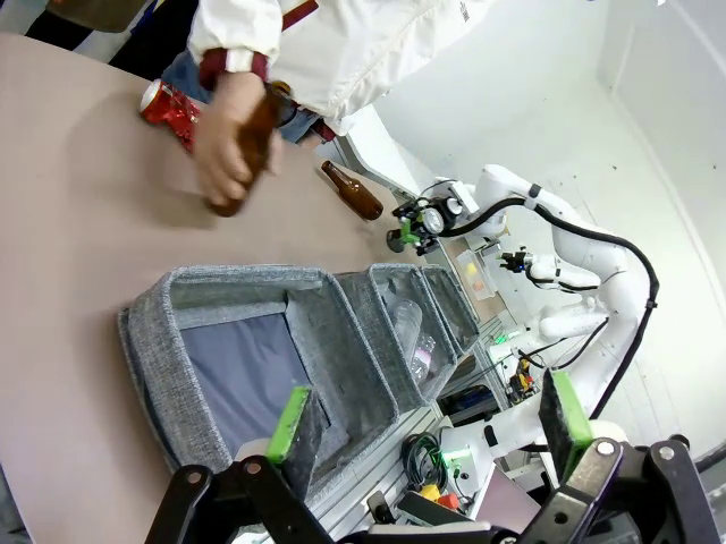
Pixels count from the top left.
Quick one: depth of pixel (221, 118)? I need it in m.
0.425 m
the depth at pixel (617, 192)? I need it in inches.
118.5 in
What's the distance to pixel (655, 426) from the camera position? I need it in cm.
272.5 cm
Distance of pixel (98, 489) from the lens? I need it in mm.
238 mm
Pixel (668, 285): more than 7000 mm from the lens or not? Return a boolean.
false
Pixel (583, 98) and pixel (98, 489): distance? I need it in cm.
409.8 cm
